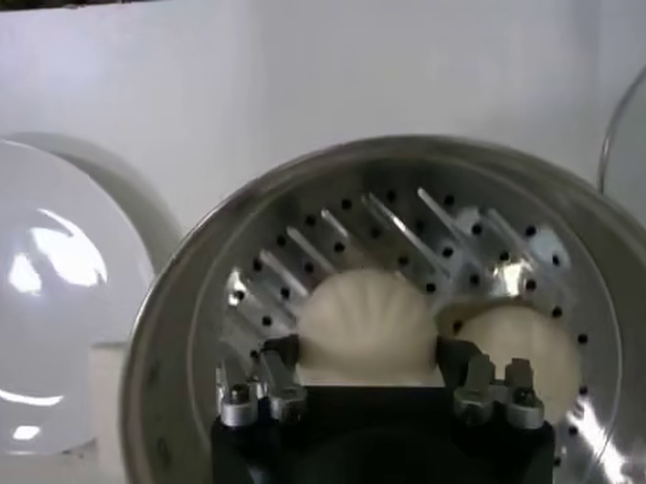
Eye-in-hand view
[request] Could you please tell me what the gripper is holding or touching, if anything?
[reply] It appears to be at a pale bun.
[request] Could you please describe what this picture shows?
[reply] A black gripper is positioned over a round metal steamer with two pale buns in it, with a shiny white plate to the left on a white surface.
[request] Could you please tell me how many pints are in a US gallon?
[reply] Eight pints
[request] need distance point 450,61 to the baozi at pixel 366,325
[reply] 10.9 inches
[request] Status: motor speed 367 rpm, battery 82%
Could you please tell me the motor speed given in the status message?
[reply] The motor speed is 367 rpm.
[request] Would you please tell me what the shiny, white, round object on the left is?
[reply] It looks like a white plate.
